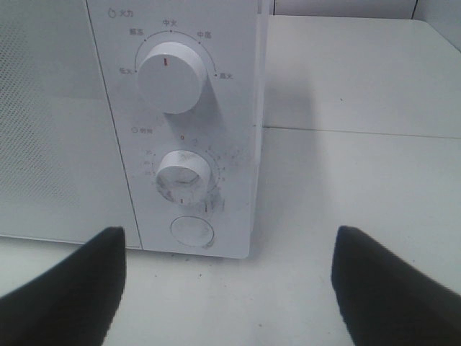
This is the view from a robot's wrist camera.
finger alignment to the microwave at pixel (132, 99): 0.06 m left, 0.03 m up
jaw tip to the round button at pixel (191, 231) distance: 0.18 m
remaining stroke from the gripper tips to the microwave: 0.13 m
